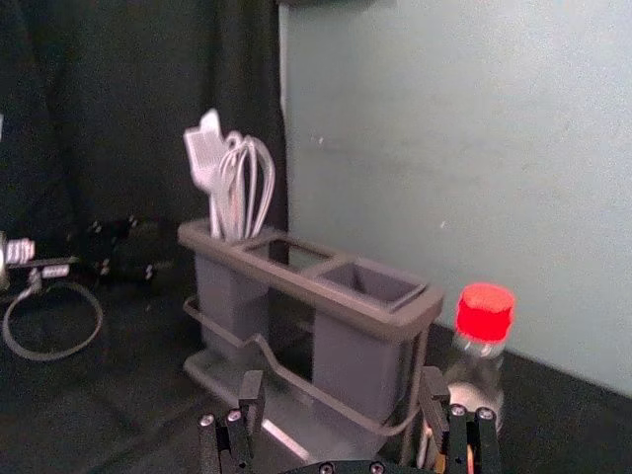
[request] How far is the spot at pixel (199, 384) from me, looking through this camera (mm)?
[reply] about 386 millimeters
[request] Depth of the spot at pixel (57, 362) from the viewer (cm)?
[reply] about 41 centimeters
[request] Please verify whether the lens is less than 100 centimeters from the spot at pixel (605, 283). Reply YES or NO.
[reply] YES
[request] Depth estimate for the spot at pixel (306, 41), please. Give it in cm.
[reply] about 87 centimeters
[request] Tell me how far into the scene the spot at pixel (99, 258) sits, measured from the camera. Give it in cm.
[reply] about 41 centimeters
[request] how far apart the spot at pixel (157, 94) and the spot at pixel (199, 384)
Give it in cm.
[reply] about 65 centimeters
